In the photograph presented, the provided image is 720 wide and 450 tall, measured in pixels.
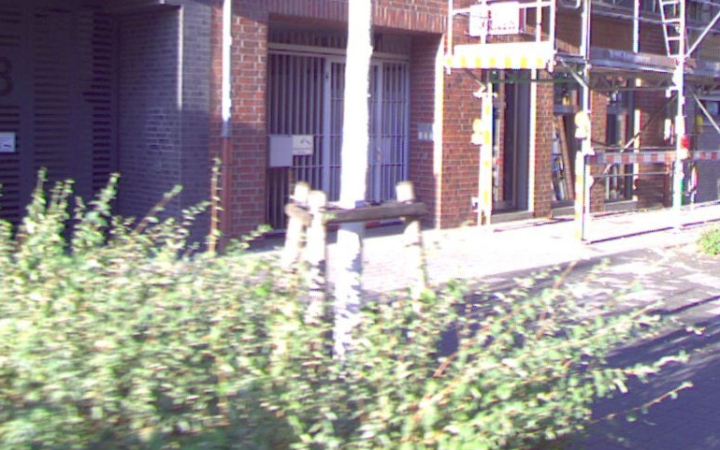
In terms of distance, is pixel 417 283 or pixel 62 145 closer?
pixel 417 283

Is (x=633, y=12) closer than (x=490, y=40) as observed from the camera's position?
No

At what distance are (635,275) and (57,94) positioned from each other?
6.40m

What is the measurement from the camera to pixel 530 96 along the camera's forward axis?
571 inches

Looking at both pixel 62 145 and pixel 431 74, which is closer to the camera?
pixel 62 145

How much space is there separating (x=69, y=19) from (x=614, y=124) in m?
11.1

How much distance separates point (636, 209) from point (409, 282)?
27.2ft

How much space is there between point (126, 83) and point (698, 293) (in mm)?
6447

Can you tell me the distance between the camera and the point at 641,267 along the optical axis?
10.0 m

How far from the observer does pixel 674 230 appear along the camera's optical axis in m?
13.1

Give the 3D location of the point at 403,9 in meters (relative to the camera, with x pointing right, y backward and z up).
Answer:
(0.57, -12.11, 2.74)

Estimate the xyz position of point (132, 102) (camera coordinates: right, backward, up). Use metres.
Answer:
(-2.62, -10.53, 1.36)

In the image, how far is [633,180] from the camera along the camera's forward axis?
55.6 feet

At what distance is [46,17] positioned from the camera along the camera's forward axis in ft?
32.5

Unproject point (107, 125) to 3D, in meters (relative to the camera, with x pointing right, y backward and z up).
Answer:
(-2.93, -10.64, 1.11)

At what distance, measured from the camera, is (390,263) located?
32.1 feet

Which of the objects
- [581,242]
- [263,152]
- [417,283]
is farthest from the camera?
[581,242]

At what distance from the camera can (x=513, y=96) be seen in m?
14.6

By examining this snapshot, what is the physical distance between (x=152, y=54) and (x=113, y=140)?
1160 millimetres

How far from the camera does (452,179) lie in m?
13.1

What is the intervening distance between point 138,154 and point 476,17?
5221mm

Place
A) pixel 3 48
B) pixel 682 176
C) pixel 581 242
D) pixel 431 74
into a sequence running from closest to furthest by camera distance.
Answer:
pixel 3 48
pixel 581 242
pixel 431 74
pixel 682 176

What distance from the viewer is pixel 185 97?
32.2 feet
